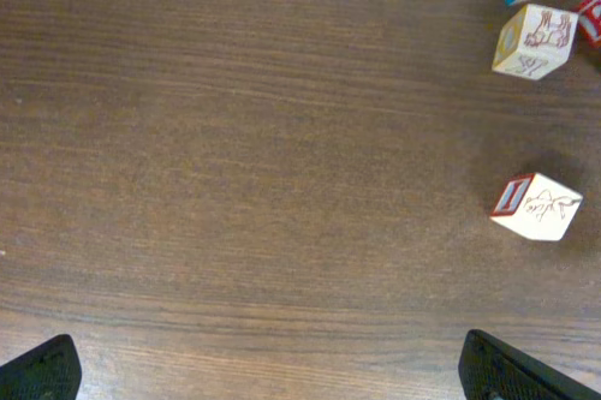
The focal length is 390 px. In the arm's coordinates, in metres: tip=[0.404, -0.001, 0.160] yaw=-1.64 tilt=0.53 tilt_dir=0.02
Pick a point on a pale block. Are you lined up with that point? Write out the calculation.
Pale block: at (537, 204)
Spot straight below the gripper: (285, 284)
Offset right in the picture ~ 0.149 m
Offset up in the picture ~ 0.050 m
Picture right, in the arm's axes = (cos(yaw), sin(yaw)) = (cos(-1.64), sin(-1.64)) = (-0.069, -0.998)
Picture up, in the arm's axes = (-sin(yaw), cos(yaw)) = (0.998, -0.069)
Move = offset right * picture right + offset up * picture up = 0.149 * (-0.069, -0.998) + 0.050 * (0.998, -0.069) = (0.040, -0.152) m
New position = tip + move = (0.404, -0.001) + (0.040, -0.152) = (0.444, -0.153) m
Length of the move = sqrt(0.040**2 + (-0.152)**2) = 0.157 m
Lined up (within 0.02 m)? 0.157 >= 0.02, so no
